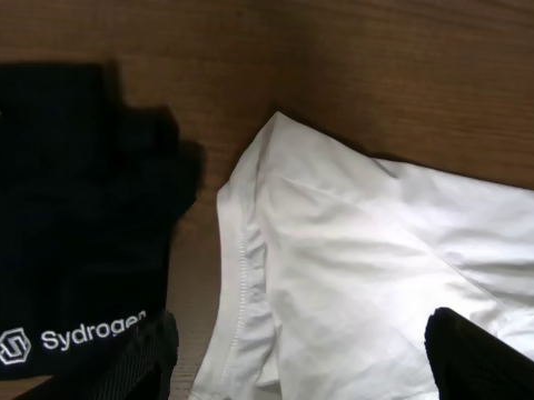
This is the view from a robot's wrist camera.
### Please report the left/right offset of the logo at pixel (12, 348) from the gripper. Round it.
Left: 7 inches

### Does the end effector have to travel left to line up with the white fabric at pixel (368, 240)? Answer yes or no.
No

### In the gripper frame, what's the up/down move from the current aim to the logo at pixel (12, 348)? Round it.
Down: 4 inches

### Forward distance along the gripper's axis, fingertips to the logo at pixel (12, 348)? Round it.
3 inches

### Along the gripper's forward direction, how far do the fingertips have left to the white fabric? Round it.
7 inches

